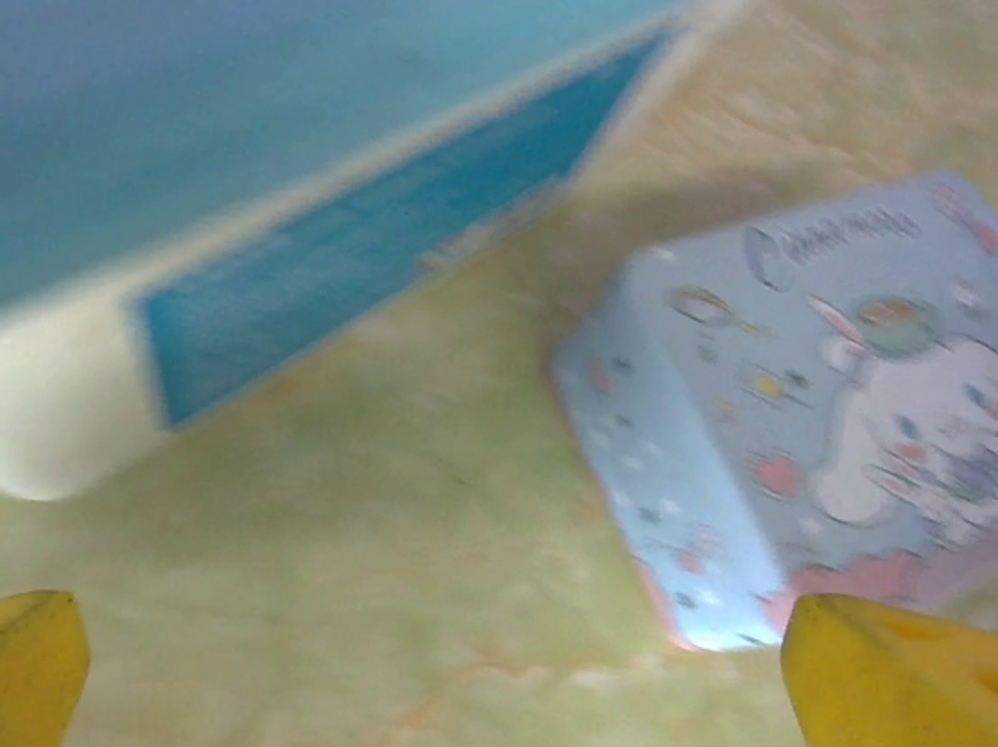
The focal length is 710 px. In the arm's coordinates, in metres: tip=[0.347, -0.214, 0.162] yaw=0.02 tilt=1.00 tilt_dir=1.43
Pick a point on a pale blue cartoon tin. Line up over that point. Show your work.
Pale blue cartoon tin: pixel (776, 384)
Going straight down, the gripper lands at: (320, 659)
Error right in the picture ≈ 0.126 m
Error up in the picture ≈ 0.078 m
Picture right, in the arm's axes = (cos(yaw), sin(yaw)) = (cos(0.02), sin(0.02)) = (1.000, 0.020)
Picture up, in the arm's axes = (-sin(yaw), cos(yaw)) = (-0.020, 1.000)
Move = error right × picture right + error up × picture up = 0.126 × (1.000, 0.020) + 0.078 × (-0.020, 1.000) = (0.124, 0.081) m
Goal = tip + move = (0.347, -0.214) + (0.124, 0.081) = (0.471, -0.133) m
Length of the move = √(0.124² + 0.081²) = 0.148 m
Already lined up (within 0.02 m)? 0.148 ≥ 0.02, so no
